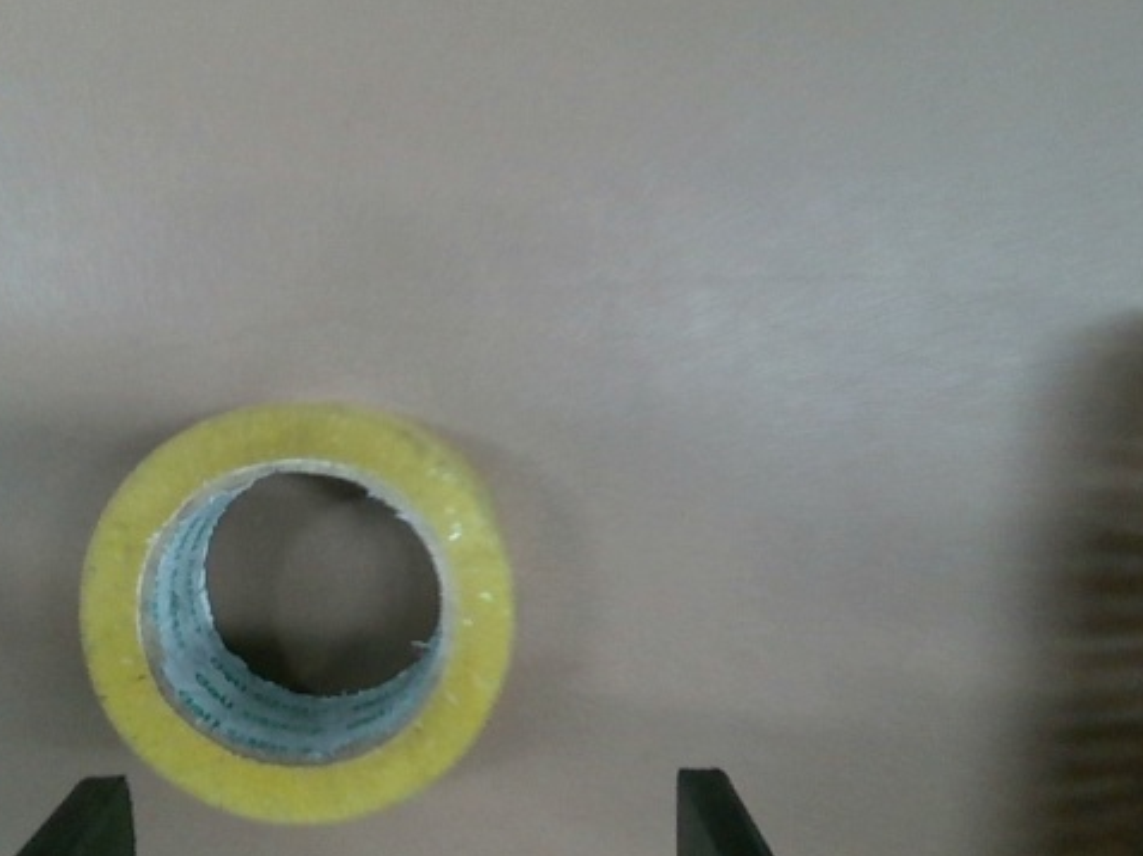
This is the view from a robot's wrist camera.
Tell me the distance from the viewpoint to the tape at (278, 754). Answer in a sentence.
The z-distance from the camera to the tape at (278, 754) is 237 mm.
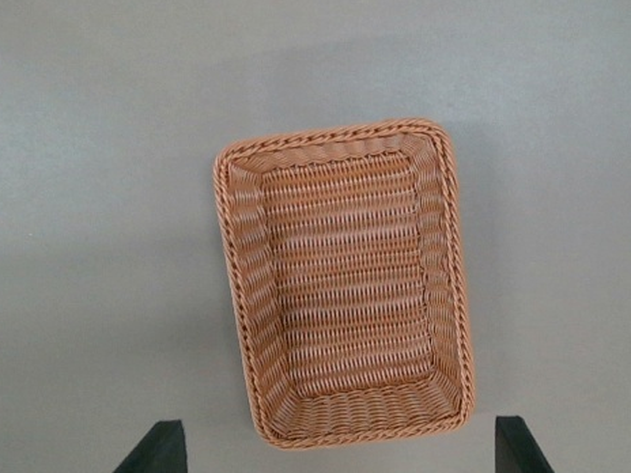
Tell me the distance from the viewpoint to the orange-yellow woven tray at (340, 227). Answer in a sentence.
The z-distance from the camera to the orange-yellow woven tray at (340, 227) is 595 mm.
